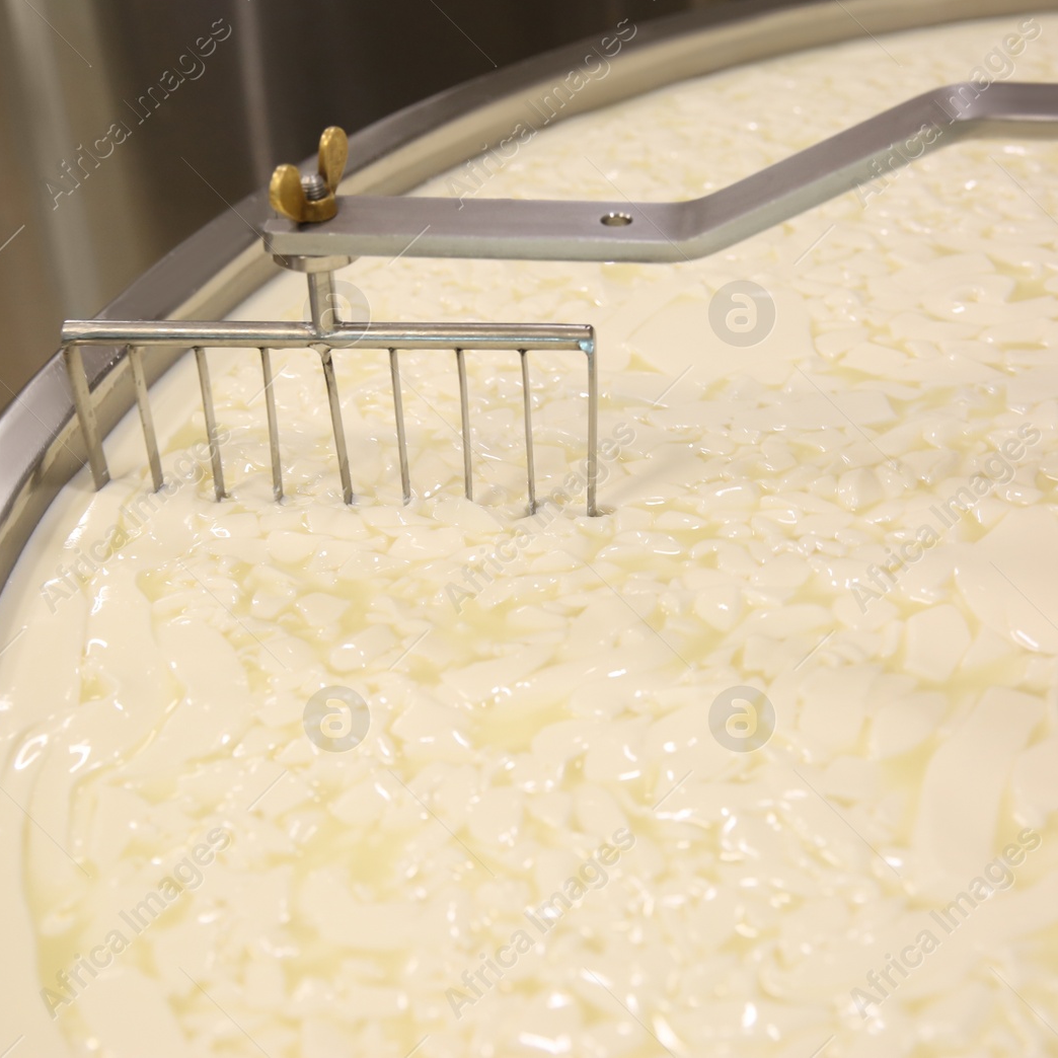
Operator: How wide is the metal tine located at (x=591, y=426) from the gripper's point of view?
Robot: 6 mm
Operator: Camera distance of the metal tine located at (x=591, y=426)?
[A] 1046 mm
[B] 584 mm
Robot: A
Operator: Estimate the distance from the camera to the brass wing nut located at (x=315, y=186).
[A] 992 mm
[B] 2026 mm
Robot: A
Operator: real length of the brass wing nut located at (x=315, y=186)?
[A] 110 mm
[B] 59 mm
Robot: B
